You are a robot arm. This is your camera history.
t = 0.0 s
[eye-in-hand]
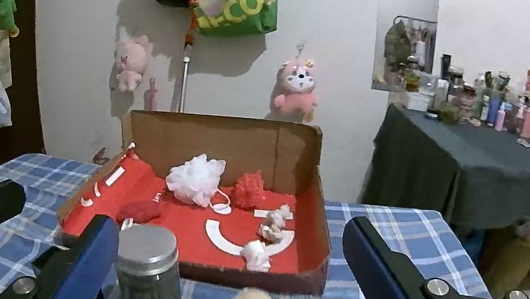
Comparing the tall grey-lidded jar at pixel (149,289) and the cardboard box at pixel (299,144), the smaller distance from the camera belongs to the tall grey-lidded jar.
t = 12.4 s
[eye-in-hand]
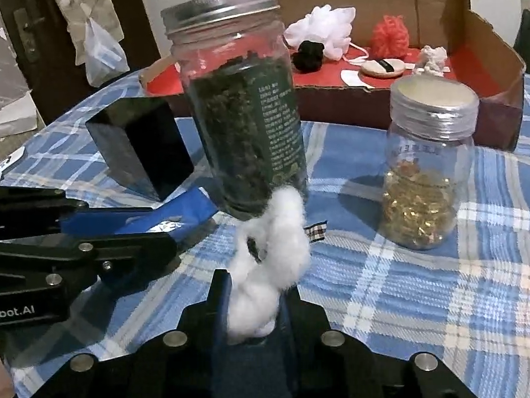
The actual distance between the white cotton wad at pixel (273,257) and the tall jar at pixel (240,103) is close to 7.1 centimeters.
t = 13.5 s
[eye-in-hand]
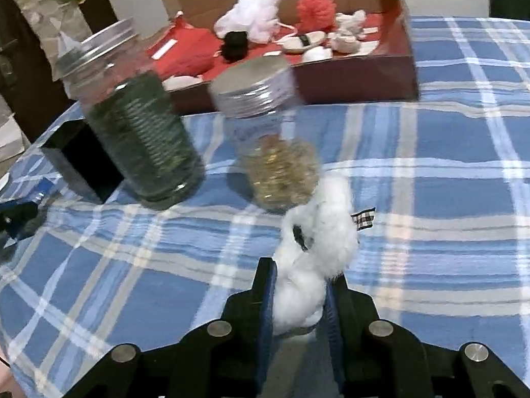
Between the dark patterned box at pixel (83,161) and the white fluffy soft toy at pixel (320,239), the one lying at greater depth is the dark patterned box.
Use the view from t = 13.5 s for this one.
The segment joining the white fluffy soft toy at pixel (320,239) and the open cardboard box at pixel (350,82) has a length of 14.9 centimeters.
